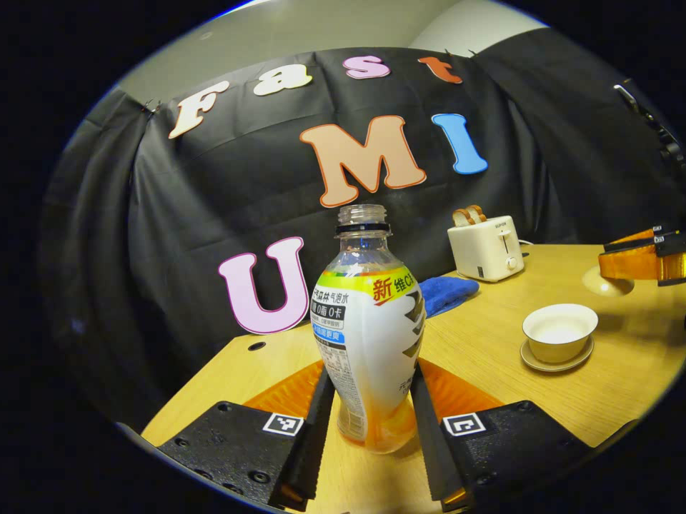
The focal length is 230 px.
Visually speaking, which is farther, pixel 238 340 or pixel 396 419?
pixel 238 340

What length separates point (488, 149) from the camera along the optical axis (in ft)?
1.99

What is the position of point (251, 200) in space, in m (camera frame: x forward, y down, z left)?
(0.624, -0.188, 0.275)

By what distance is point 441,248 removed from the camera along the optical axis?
0.65 metres

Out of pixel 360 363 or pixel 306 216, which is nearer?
pixel 360 363

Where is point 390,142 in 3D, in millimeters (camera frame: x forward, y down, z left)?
(610, -403, -135)

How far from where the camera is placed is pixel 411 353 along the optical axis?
0.09 metres

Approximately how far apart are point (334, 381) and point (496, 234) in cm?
46.6

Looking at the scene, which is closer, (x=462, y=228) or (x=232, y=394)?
(x=232, y=394)

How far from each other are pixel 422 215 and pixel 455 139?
0.34 meters

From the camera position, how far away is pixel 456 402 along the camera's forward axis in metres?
0.07

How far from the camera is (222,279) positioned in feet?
2.10

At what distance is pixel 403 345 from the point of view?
9.0 centimetres

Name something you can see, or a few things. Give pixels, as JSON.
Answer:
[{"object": "uncapped water bottle", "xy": [366, 343]}, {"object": "open teacup", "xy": [558, 334]}]

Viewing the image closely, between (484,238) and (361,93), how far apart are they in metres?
0.69

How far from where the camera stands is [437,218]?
64.7cm

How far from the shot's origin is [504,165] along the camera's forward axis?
596 mm

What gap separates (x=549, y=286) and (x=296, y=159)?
732 millimetres
